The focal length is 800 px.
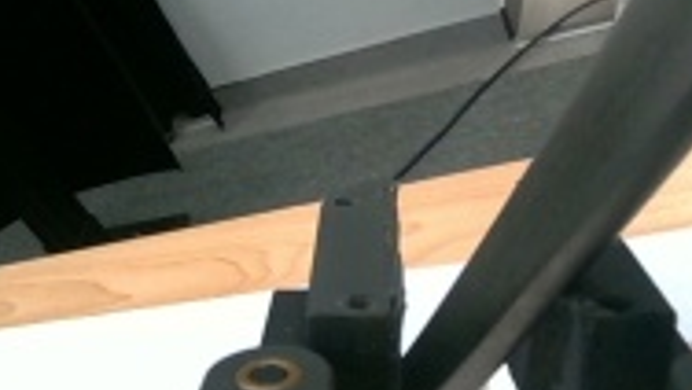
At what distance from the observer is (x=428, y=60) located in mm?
1825

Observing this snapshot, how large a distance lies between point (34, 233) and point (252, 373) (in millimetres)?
1652

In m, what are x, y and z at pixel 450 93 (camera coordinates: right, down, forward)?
(0.222, -0.212, 1.675)

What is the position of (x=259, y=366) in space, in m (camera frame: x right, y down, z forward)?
(-0.008, 0.016, 0.074)

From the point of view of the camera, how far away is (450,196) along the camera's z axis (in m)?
0.352

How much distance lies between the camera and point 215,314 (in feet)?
1.069

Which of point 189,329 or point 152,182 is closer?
point 189,329

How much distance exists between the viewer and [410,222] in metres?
0.350

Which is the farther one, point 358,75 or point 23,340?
point 358,75

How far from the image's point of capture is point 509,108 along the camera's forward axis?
1.539 metres

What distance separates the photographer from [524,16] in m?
1.789

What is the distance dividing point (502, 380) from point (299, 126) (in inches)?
64.41

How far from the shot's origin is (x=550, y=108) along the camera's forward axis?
148.2cm

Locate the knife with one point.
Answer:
(682, 34)

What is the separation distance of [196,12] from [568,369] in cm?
192.3

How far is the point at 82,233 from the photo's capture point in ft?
5.294

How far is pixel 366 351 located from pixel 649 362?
0.028 metres

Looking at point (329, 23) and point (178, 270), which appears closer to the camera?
point (178, 270)
